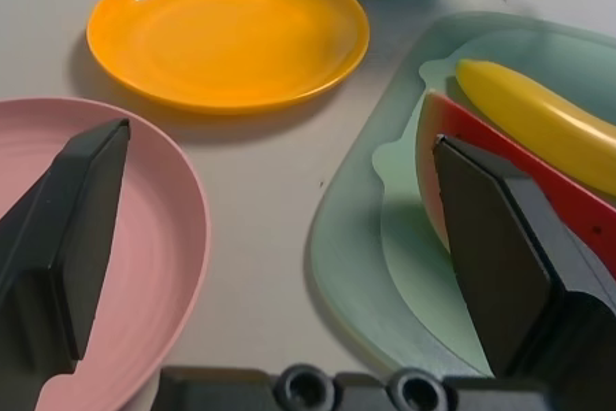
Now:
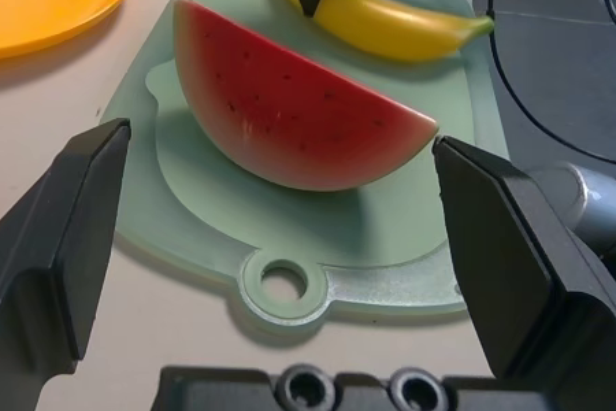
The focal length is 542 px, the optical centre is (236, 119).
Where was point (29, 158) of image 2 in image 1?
[256, 221]
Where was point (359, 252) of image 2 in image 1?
out of view
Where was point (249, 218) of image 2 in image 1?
[477, 338]
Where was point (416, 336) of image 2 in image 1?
out of view
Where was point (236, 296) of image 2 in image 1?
out of view
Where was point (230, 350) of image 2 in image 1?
out of view
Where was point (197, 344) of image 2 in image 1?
out of view
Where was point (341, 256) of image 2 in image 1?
hidden
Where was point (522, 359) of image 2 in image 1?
on the gripper
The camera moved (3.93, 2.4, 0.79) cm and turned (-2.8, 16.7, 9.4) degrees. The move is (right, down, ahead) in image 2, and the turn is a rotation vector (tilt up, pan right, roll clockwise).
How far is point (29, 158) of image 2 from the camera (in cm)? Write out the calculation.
In image 1: (256, 221)
Lens distortion: small
Corrected for the turn = (256, 221) rotated by (2.8, -16.7, -9.4) degrees = (111, 205)
Shift in x = 111 - 29 = 82 px
Pixels from centre = 111 - 236 = -125 px
Depth = (focal length * move right - pixels from centre * move ahead) / shift = (542 * 3.93 - (-125) * 0.79) / 82 = (2130.06 - (-98.75)) / 82 = 2228.81 / 82 = 27.2 cm
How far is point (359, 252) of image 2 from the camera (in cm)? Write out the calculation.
In image 1: out of view, so can't triangulate
Depth ≈ 23.8 cm
